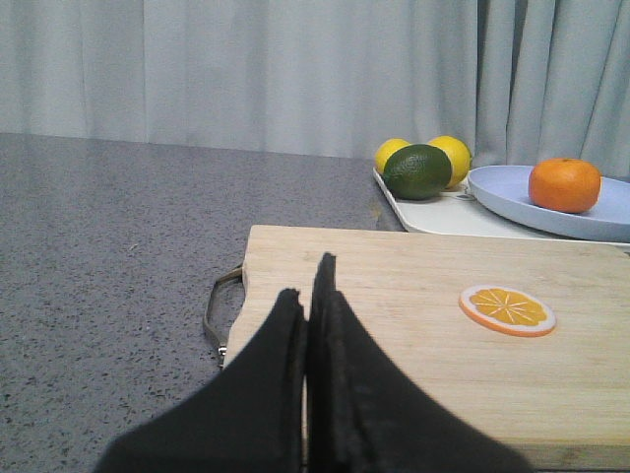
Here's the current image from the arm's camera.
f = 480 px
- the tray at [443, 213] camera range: 54.1cm
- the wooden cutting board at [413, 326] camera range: 28.5cm
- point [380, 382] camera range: 7.8cm
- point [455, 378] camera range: 24.2cm
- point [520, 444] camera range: 20.8cm
